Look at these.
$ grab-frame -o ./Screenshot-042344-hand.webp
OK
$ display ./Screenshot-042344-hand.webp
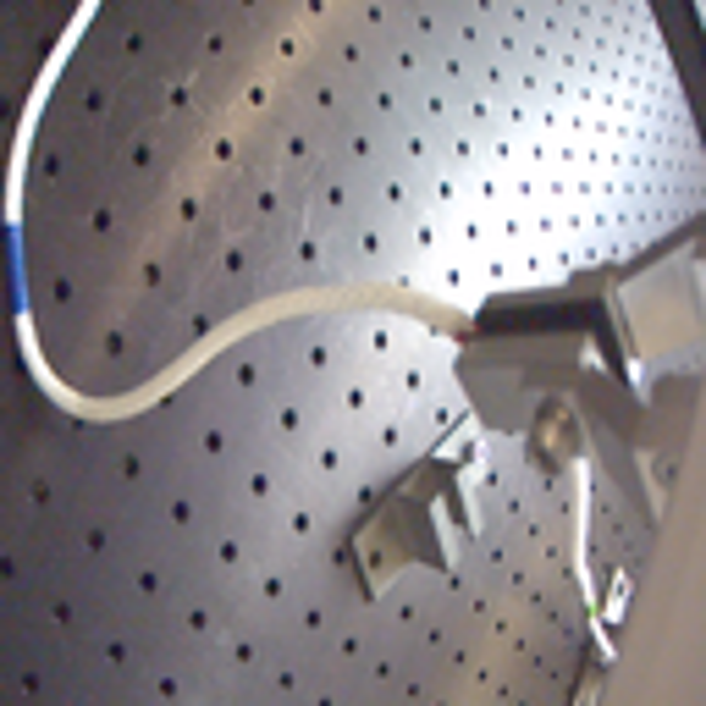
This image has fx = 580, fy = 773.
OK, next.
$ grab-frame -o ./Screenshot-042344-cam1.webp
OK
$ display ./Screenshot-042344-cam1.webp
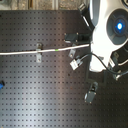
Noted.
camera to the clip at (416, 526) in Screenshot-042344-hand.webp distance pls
around 10.6 inches
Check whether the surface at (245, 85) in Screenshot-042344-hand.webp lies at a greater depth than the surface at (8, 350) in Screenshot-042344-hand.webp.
yes
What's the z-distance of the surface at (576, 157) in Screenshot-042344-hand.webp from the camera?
around 14.7 inches
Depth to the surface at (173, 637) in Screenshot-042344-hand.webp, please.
around 8.4 inches
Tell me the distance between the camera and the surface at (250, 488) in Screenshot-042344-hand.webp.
around 9.2 inches
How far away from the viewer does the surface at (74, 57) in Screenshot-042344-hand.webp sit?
around 7.5 inches
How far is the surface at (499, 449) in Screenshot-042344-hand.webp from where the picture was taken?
around 12.8 inches
